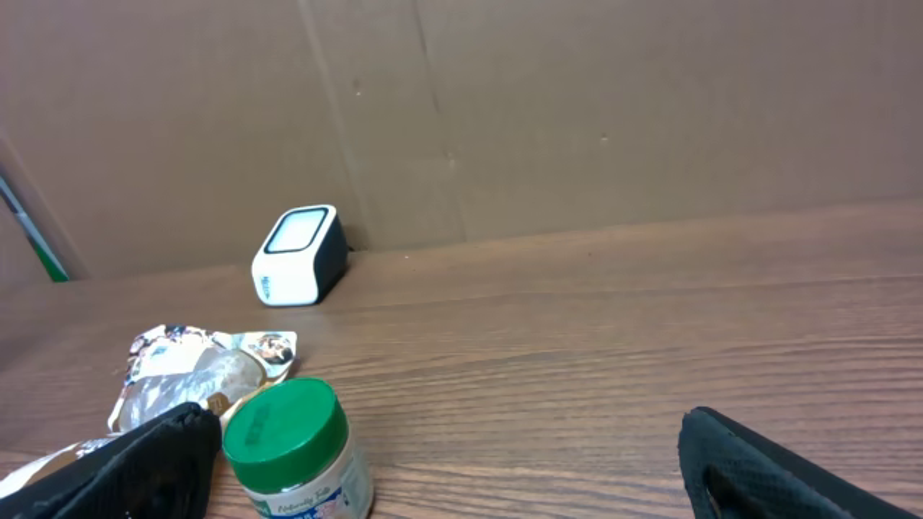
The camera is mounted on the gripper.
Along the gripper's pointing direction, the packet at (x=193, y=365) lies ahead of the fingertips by 0.252 m.
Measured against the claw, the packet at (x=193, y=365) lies left.
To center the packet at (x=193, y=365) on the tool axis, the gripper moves 0.229 m left and 0.180 m down.
